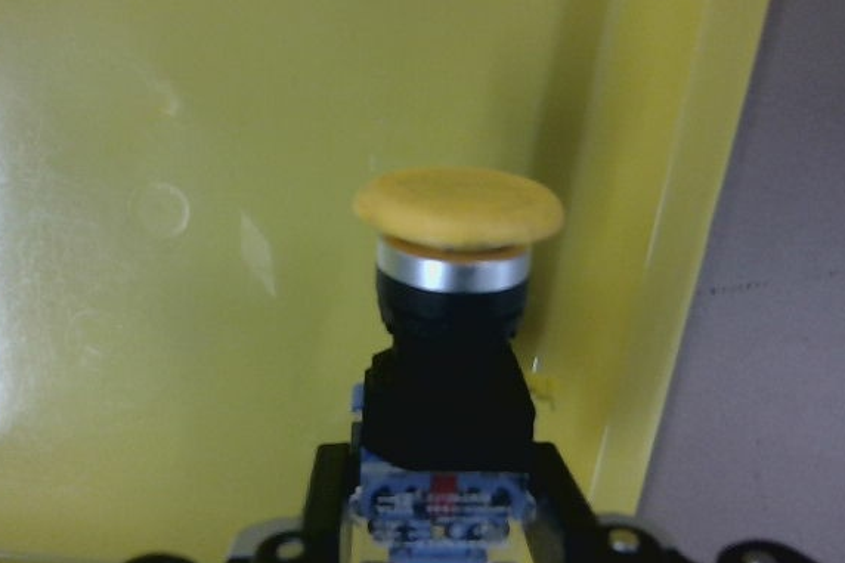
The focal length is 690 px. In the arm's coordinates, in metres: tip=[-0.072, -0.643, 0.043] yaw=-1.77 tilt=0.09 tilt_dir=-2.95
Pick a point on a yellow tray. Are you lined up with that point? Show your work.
Yellow tray: at (186, 62)
Spot straight below the gripper: (436, 483)
Offset right in the image ~ -0.059 m
Offset up in the image ~ 0.098 m
Image right, in the arm's axes = (cos(yaw), sin(yaw)) = (cos(-1.77), sin(-1.77)) = (-0.198, -0.980)
Image up, in the arm's axes = (-sin(yaw), cos(yaw)) = (0.980, -0.198)
Move = offset right * image right + offset up * image up = -0.059 * (-0.198, -0.980) + 0.098 * (0.980, -0.198) = (0.108, 0.038) m
New position = tip + move = (-0.072, -0.643) + (0.108, 0.038) = (0.036, -0.605) m
Length of the move = sqrt(0.108**2 + 0.038**2) = 0.114 m
Lined up (within 0.02 m)? 0.114 >= 0.02, so no
